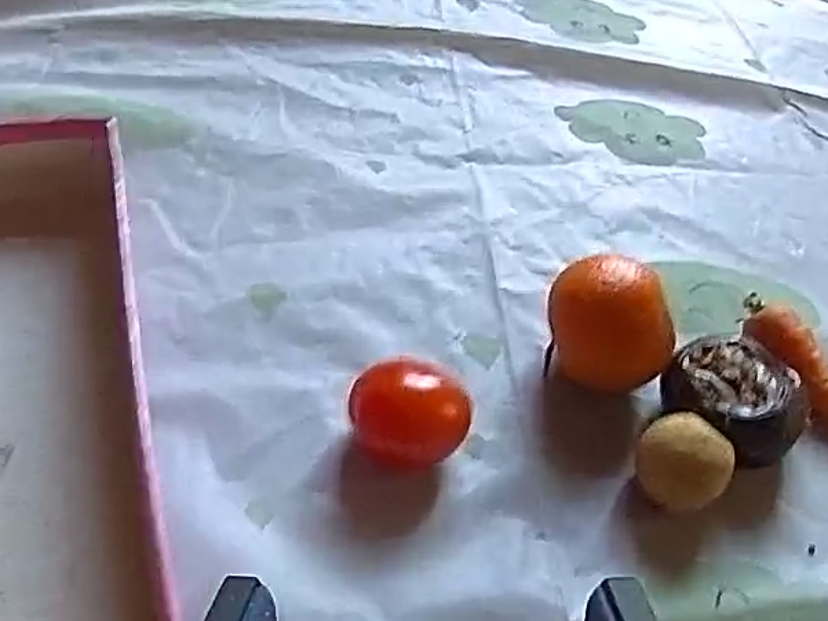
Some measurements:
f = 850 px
Q1. If you spun the picture half a turn, which of the small tan fruit near x=688, y=464 or the carrot would sit higher in the frame?
A1. the small tan fruit

Q2. To move the carrot onto the spot of the tomato near x=404, y=408 by the shortest path, which way does it go in the image, left or right?
A2. left

Q3. From the camera's view, is the claim 'the tomato near x=404, y=408 is not right of the carrot' mistaken?
A3. no

Q4. If this photo were cut into a left photo and a right photo, which one, left or right, would the dark wrinkled fruit near x=733, y=383 mostly be missing from?
A4. left

Q5. If the photo is cropped starting at the lower edge, would the carrot be removed before the small tan fruit near x=688, y=464?
A5. no

